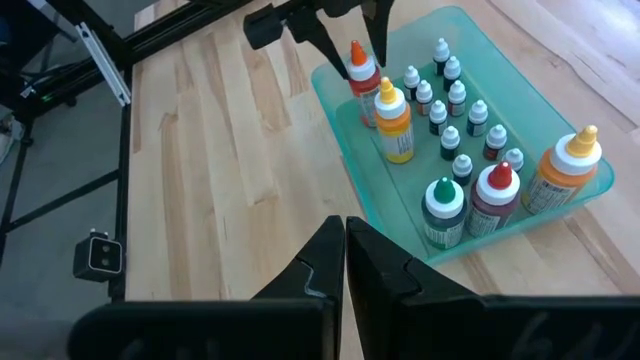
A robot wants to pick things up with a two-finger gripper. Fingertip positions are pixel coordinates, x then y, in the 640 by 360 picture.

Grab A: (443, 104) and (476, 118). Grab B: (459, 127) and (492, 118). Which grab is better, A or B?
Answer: B

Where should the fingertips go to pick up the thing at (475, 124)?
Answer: [[459, 121], [494, 126]]

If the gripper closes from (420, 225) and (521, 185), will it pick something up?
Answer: Yes

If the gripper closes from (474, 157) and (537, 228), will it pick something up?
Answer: Yes

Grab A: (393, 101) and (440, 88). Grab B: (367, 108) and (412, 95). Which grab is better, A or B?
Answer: B

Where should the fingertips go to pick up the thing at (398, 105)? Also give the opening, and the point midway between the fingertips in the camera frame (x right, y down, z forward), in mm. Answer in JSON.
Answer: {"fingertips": [[364, 117], [420, 103]], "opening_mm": 53, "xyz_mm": [69, -63, 307]}

